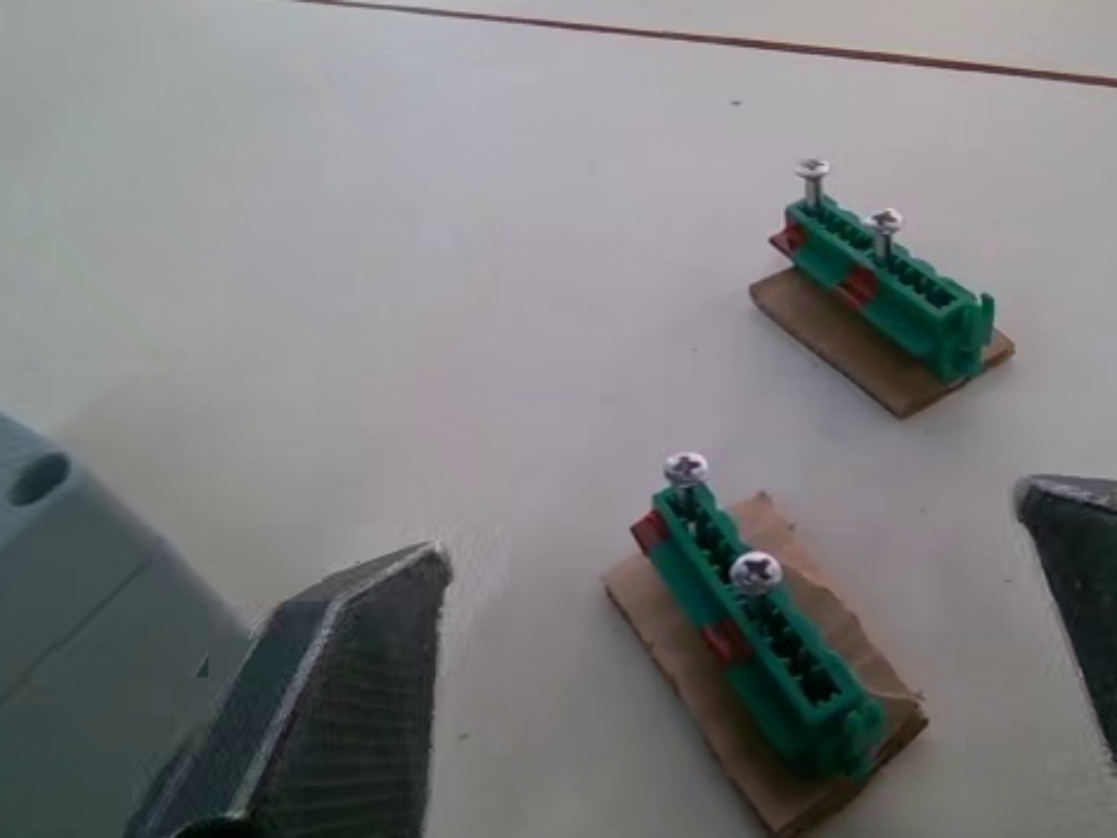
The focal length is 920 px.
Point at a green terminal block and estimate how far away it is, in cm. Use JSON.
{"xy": [812, 706], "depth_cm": 11.0}
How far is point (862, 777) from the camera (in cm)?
11.6
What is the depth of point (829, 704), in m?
0.109
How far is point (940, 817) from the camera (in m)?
0.116
